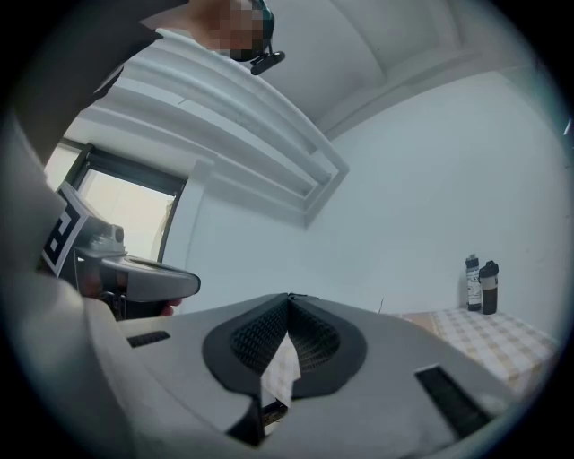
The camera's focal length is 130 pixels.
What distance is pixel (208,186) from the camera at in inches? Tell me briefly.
Approximately 29.5in.
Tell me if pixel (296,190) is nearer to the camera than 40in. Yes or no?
No
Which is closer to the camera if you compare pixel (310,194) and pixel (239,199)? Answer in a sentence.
Pixel (239,199) is nearer the lens.
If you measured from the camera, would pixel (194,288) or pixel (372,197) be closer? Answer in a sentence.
Pretty sure it's pixel (194,288).
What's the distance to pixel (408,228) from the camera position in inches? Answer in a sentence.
The depth is 26.1in.
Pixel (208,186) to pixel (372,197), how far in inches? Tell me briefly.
Roughly 44.1in in a straight line.
